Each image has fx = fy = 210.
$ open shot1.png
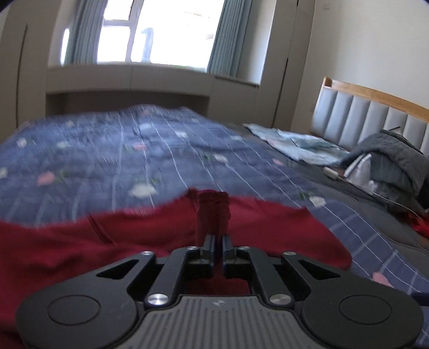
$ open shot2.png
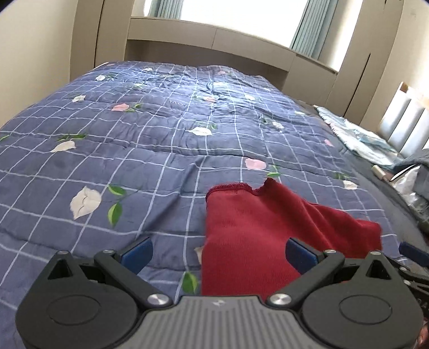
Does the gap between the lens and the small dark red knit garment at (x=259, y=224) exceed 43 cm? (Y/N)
N
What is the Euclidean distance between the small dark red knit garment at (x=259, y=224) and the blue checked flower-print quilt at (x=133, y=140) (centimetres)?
Roughly 28.2 cm in a straight line.
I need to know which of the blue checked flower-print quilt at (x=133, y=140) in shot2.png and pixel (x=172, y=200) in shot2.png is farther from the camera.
My answer is the blue checked flower-print quilt at (x=133, y=140) in shot2.png.
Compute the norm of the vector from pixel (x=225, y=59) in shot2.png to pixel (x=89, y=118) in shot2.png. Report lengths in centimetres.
I get 151.7 cm.
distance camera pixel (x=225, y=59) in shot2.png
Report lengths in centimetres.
158.9 cm or so.
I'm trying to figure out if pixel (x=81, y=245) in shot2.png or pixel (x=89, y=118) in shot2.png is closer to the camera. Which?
Pixel (x=81, y=245) in shot2.png is closer.
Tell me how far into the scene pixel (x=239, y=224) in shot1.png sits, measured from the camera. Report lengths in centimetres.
About 27.8 cm from the camera.
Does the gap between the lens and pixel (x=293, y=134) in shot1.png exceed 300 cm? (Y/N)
N
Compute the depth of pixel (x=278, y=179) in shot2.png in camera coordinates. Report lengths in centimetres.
Looks like 35.0 cm.
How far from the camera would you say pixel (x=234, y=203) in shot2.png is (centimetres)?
The camera is 22.8 cm from pixel (x=234, y=203) in shot2.png.
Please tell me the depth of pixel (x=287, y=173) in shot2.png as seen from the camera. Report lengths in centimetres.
Close to 37.7 cm.
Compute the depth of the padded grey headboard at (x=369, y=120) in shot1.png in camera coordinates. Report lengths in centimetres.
Estimated at 115.0 cm.
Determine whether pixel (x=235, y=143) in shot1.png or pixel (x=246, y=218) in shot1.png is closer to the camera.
Pixel (x=246, y=218) in shot1.png, it seems.
